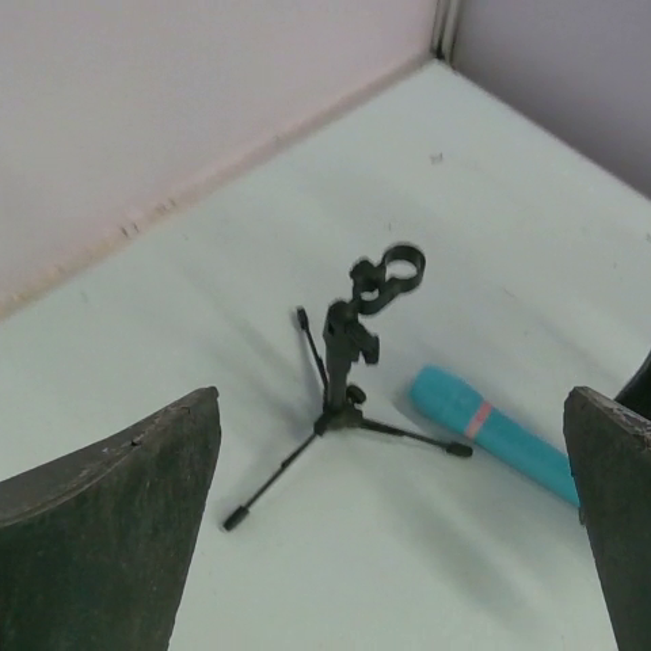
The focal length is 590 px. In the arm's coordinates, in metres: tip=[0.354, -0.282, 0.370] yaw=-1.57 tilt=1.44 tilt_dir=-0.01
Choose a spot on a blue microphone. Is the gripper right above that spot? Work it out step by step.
Blue microphone: at (450, 403)
Going straight down, the gripper lands at: (350, 601)
Gap right in the image ≈ 0.078 m
Gap up in the image ≈ 0.153 m
Image right, in the arm's axes = (cos(yaw), sin(yaw)) = (cos(-1.57), sin(-1.57)) = (0.001, -1.000)
Image up, in the arm's axes = (-sin(yaw), cos(yaw)) = (1.000, 0.001)
Move = gap right * image right + gap up * image up = 0.078 * (0.001, -1.000) + 0.153 * (1.000, 0.001) = (0.153, -0.078) m
New position = tip + move = (0.354, -0.282) + (0.153, -0.078) = (0.507, -0.360) m
Distance to move = sqrt(0.153^2 + (-0.078)^2) = 0.172 m
Lined up (within 0.02 m)? 0.172 >= 0.02, so no
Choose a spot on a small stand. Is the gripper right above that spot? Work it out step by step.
Small stand: at (351, 342)
Going straight down, the gripper lands at: (350, 601)
Gap right in the image ≈ -0.010 m
Gap up in the image ≈ 0.128 m
Image right, in the arm's axes = (cos(yaw), sin(yaw)) = (cos(-1.57), sin(-1.57)) = (0.001, -1.000)
Image up, in the arm's axes = (-sin(yaw), cos(yaw)) = (1.000, 0.001)
Move = gap right * image right + gap up * image up = -0.010 * (0.001, -1.000) + 0.128 * (1.000, 0.001) = (0.128, 0.010) m
New position = tip + move = (0.354, -0.282) + (0.128, 0.010) = (0.482, -0.272) m
Distance to move = sqrt(0.128^2 + 0.010^2) = 0.128 m
Lined up (within 0.02 m)? 0.128 >= 0.02, so no
